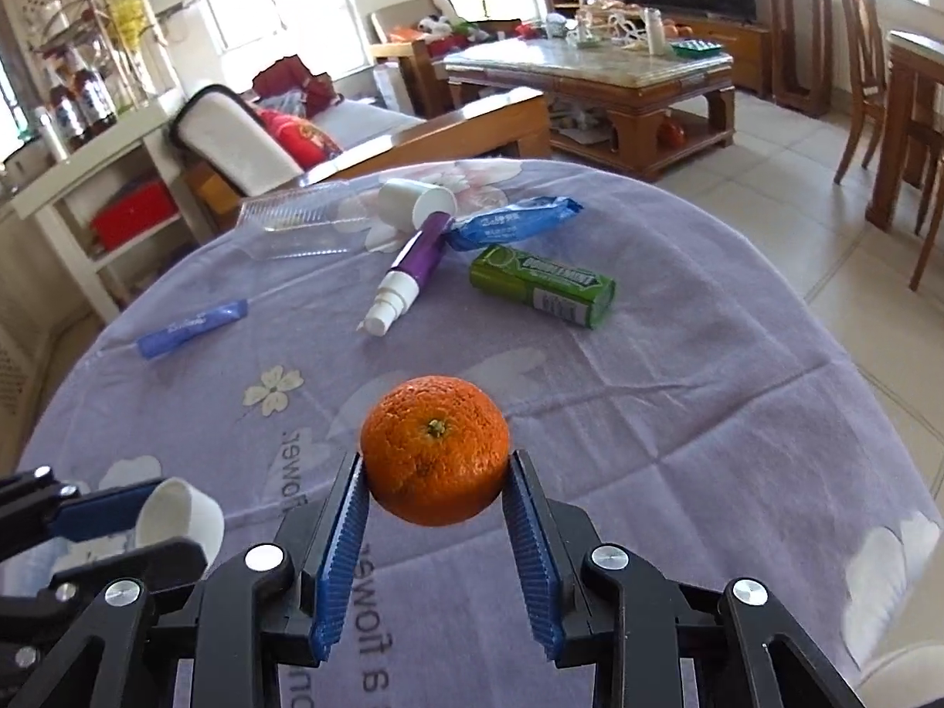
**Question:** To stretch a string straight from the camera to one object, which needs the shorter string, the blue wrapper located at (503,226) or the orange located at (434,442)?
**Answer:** the orange

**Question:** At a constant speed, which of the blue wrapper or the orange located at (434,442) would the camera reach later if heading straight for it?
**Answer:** the blue wrapper

